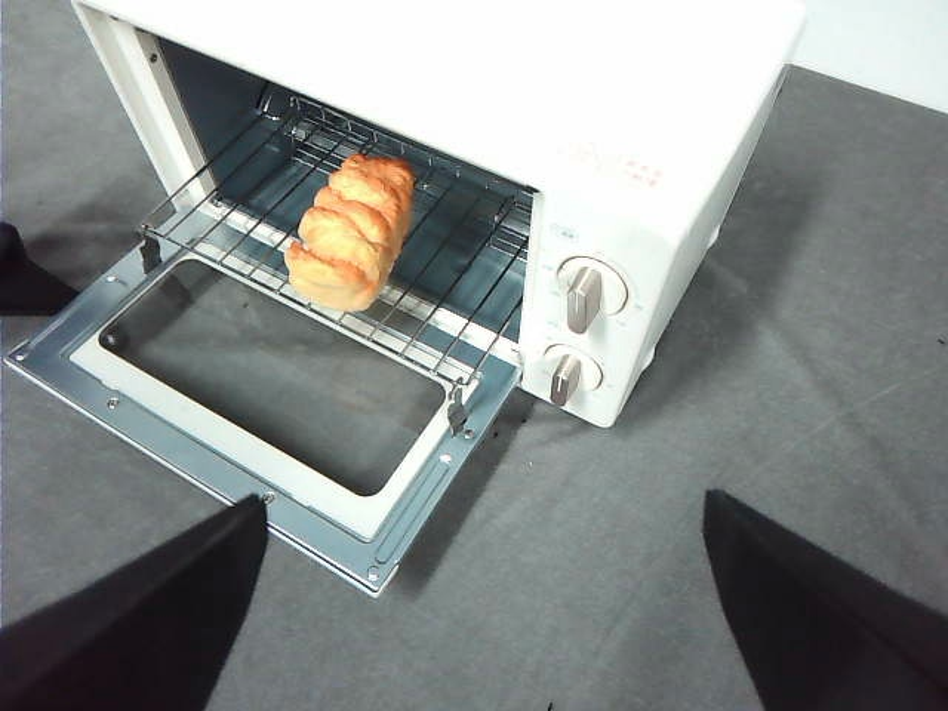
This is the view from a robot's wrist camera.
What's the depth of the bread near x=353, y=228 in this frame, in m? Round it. 0.39
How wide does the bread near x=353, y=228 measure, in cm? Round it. 6
